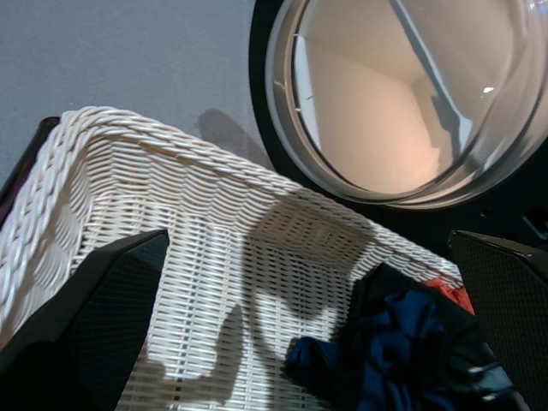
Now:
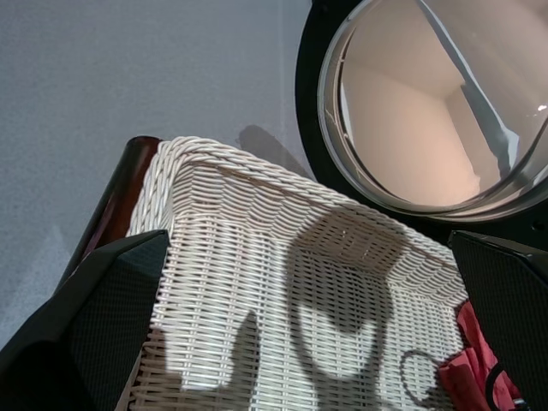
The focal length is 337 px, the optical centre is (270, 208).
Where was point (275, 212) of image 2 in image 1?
[211, 195]
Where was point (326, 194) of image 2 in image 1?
[265, 176]
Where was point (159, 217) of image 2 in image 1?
[55, 196]
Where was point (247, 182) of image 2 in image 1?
[175, 161]
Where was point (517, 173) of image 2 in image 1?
[466, 157]
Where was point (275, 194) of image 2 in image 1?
[208, 175]
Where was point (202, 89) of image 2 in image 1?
[159, 70]
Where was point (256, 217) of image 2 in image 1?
[190, 200]
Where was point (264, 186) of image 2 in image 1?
[194, 165]
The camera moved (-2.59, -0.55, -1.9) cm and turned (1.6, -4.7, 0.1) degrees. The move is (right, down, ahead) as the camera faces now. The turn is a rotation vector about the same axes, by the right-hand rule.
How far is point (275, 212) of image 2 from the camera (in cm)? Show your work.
Match in image 1: (211, 195)
Lens distortion: small
With the camera's turn undone = (211, 195) rotated by (-1.6, 4.7, -0.1) degrees = (239, 205)
Shift in x = 239 - 275 = -36 px
Pixels from centre = 239 - 270 = -31 px
Depth = (focal length × move right - pixels from centre × move ahead) / shift = (337 × (-2.59) - (-31) × (-1.9)) / (-36) = (-872.83 - 58.9) / (-36) = -931.73 / (-36) = 25.9 cm
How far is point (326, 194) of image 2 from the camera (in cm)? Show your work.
Match in image 1: (265, 176)
Lens distortion: small
With the camera's turn undone = (265, 176) rotated by (-1.6, 4.7, -0.1) degrees = (293, 185)
Shift in x = 293 - 326 = -33 px
Pixels from centre = 293 - 270 = 23 px
Depth = (focal length × move right - pixels from centre × move ahead) / shift = (337 × (-2.59) - 23 × (-1.9)) / (-33) = (-872.83 - (-43.7)) / (-33) = -829.13 / (-33) = 25.1 cm
